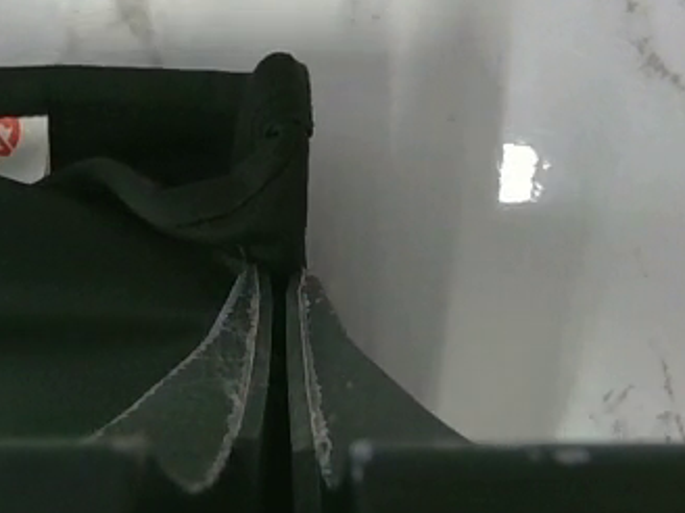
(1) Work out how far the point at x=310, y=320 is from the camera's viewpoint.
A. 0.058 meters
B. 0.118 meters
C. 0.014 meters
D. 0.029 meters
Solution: B.
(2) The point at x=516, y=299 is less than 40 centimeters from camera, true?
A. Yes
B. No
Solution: A.
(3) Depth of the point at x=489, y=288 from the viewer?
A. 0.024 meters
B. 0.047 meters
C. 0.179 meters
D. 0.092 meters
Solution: C.
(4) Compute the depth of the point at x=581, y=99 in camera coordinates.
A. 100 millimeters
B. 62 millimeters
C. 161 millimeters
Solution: C.
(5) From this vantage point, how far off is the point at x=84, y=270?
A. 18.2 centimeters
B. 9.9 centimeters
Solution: A.
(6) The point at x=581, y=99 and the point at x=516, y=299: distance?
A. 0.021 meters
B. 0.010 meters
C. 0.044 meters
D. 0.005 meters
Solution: C.
